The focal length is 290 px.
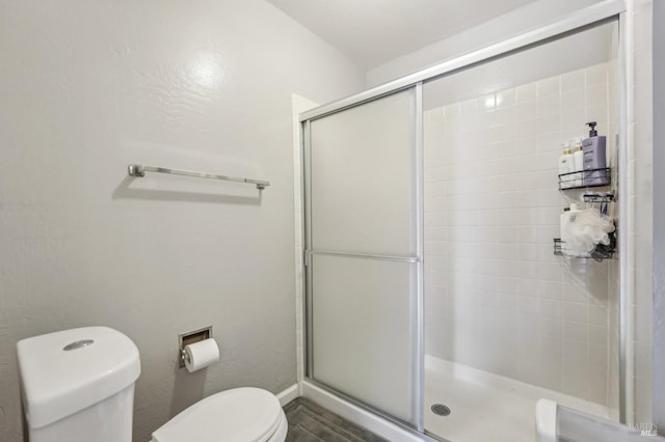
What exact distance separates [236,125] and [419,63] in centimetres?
156

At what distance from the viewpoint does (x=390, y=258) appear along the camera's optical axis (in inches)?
58.2

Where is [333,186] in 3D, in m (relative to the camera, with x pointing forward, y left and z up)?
(1.75, 0.00, 0.21)

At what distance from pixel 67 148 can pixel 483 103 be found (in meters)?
2.26

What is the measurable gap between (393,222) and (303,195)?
664 mm

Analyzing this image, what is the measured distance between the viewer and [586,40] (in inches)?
64.6

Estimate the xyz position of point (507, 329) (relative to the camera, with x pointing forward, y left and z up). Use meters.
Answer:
(1.94, -1.16, -0.72)

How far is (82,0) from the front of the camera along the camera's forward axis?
1.06 m

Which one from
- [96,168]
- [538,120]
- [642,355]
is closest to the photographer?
[642,355]

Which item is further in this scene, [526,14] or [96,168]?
[526,14]

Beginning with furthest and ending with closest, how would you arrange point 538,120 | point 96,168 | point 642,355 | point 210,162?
point 538,120
point 210,162
point 96,168
point 642,355

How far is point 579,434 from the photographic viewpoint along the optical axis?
57 cm

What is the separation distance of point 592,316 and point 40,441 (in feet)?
7.60

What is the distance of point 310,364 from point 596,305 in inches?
66.9

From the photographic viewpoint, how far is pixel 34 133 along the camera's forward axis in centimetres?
97

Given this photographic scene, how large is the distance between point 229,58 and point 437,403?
2.36 m

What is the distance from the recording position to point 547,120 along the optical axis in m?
1.77

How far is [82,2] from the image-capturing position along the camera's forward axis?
106 centimetres

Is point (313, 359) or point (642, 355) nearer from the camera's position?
point (642, 355)

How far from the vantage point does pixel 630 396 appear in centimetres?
92

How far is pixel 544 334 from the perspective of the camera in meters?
1.80

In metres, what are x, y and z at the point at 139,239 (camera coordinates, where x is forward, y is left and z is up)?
(1.20, 0.79, -0.07)

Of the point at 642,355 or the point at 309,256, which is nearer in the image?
the point at 642,355
